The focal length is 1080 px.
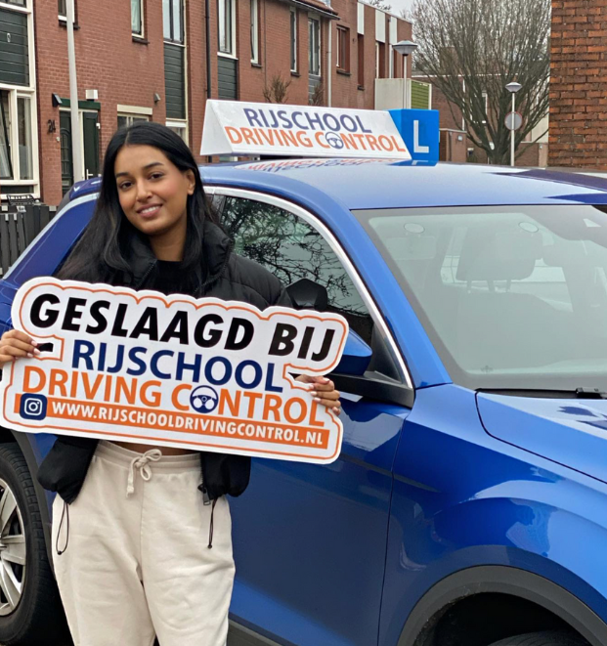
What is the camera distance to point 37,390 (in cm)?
257

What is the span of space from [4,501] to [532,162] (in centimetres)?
6549

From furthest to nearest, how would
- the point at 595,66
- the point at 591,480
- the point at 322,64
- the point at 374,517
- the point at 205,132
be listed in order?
1. the point at 322,64
2. the point at 595,66
3. the point at 205,132
4. the point at 374,517
5. the point at 591,480

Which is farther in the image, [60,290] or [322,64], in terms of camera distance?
[322,64]

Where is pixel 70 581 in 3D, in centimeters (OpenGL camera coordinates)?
(-56, -62, -259)

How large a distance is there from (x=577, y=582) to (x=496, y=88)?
42548 millimetres

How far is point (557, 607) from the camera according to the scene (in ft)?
7.06

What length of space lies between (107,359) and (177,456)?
11.4 inches

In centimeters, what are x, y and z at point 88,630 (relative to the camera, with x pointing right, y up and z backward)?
(-51, -74, -258)

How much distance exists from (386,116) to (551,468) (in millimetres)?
3093

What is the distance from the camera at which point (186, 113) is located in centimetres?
3014

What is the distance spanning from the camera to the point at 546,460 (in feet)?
7.40

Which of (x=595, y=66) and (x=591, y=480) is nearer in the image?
(x=591, y=480)

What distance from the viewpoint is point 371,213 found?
299 centimetres

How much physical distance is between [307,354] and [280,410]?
0.51 ft

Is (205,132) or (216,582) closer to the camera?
(216,582)

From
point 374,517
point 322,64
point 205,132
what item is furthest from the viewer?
point 322,64

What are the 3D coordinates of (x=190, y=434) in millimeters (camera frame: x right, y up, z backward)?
(-265, -261, -2518)

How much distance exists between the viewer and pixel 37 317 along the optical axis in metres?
2.52

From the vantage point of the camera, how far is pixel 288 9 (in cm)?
3593

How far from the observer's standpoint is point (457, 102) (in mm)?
43686

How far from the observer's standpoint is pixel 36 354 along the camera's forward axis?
2527 millimetres

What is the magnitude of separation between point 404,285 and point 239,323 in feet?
1.67
